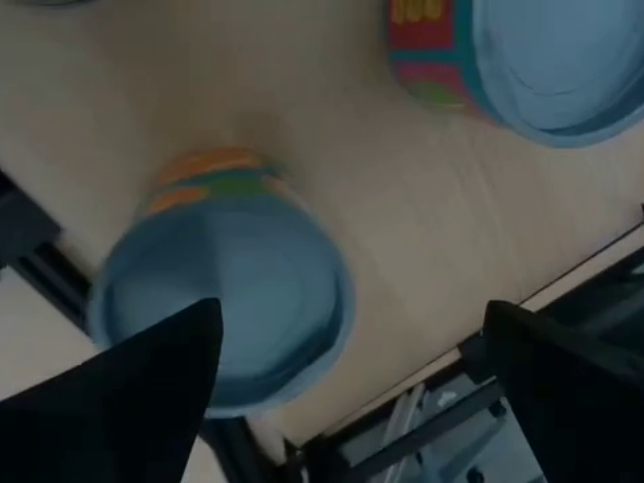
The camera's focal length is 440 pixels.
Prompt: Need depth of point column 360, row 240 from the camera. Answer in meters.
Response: 0.178 m.

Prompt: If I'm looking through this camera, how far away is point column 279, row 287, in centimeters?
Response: 12.5 cm.

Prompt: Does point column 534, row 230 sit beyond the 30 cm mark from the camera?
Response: Nope.

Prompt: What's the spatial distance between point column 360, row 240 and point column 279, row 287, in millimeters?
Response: 61 mm.

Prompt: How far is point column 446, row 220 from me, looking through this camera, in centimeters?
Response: 18.3 cm.

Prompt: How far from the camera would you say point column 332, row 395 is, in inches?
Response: 8.3 in.

